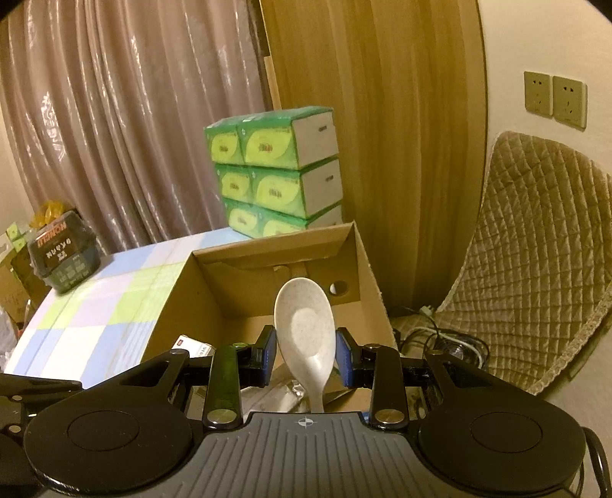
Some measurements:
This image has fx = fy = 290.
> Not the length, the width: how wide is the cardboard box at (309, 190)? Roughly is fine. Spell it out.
Seventy-four millimetres.
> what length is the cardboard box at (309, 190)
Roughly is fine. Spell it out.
One hundred fifty-nine millimetres.
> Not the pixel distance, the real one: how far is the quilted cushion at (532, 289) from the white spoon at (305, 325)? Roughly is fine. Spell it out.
Five hundred twenty-four millimetres.
